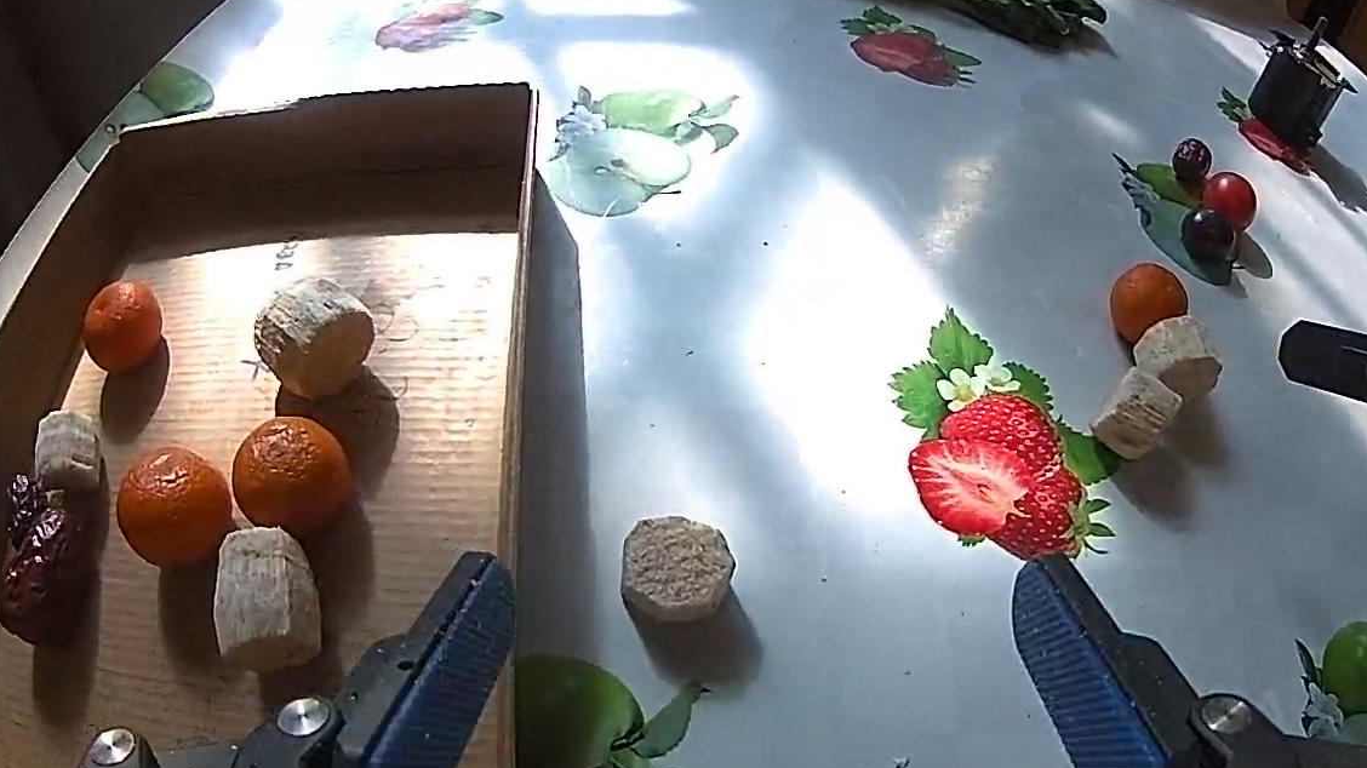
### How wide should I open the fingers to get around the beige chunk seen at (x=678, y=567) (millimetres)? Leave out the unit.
26

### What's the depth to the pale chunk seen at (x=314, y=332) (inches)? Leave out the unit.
7.1

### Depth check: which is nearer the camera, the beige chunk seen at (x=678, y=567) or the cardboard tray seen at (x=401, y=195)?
beige chunk

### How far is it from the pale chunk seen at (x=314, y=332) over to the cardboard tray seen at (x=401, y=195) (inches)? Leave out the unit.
3.8

